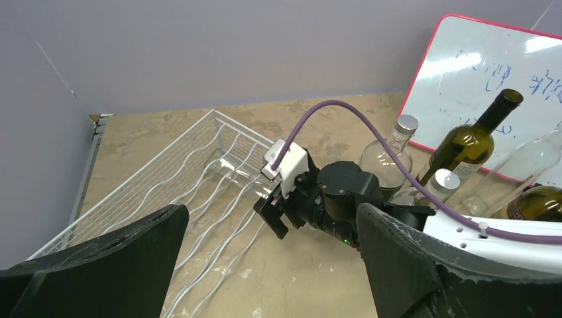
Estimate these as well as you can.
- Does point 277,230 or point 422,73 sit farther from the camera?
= point 422,73
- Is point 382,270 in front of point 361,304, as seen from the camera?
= yes
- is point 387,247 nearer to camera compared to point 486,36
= yes
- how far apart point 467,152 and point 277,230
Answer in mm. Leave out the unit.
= 336
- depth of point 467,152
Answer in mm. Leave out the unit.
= 463
